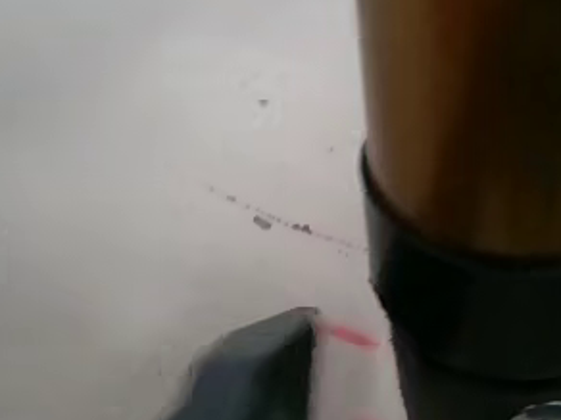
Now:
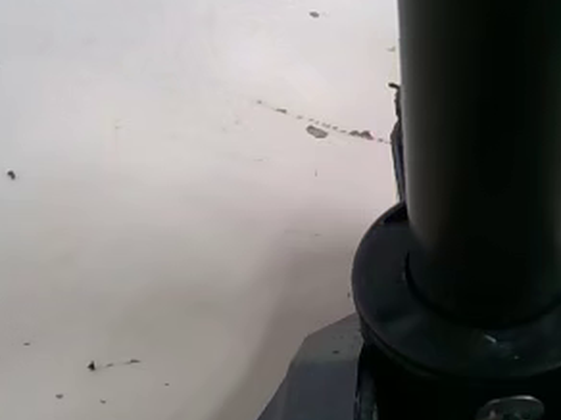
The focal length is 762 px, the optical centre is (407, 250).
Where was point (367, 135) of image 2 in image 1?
[307, 229]
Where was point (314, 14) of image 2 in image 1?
[263, 101]
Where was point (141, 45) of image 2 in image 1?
[96, 120]
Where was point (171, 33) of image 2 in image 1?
[126, 110]
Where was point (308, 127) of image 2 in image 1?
[254, 217]
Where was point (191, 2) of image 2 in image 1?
[146, 79]
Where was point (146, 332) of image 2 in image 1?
[100, 414]
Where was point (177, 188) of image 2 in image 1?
[130, 271]
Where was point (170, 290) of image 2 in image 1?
[122, 373]
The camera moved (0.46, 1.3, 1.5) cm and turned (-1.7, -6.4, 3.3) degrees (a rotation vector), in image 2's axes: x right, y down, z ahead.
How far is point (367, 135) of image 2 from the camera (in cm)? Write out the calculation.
In image 1: (307, 229)
Lens distortion: small
Corrected for the turn = (307, 229) rotated by (1.7, 6.4, -3.3) degrees = (391, 210)
Shift in y = 210 − 135 = 75 px
Pixels from centre = 210 − 250 = -40 px
Depth = (focal length × move down − pixels from centre × move ahead) ÷ shift = (762 × 1.3 − (-40) × 1.5) ÷ 75 = (990.6 − (-60)) ÷ 75 = 1050.6 ÷ 75 = 14.0 cm
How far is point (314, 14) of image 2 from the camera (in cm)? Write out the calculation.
In image 1: (263, 101)
Lens distortion: small
Corrected for the turn = (263, 101) rotated by (1.7, 6.4, -3.3) degrees = (340, 86)
Shift in y = 86 − 14 = 72 px
Pixels from centre = 86 − 250 = -164 px
Depth = (focal length × move down − pixels from centre × move ahead) ÷ shift = (762 × 1.3 − (-164) × 1.5) ÷ 72 = (990.6 − (-246)) ÷ 72 = 1236.6 ÷ 72 = 17.2 cm
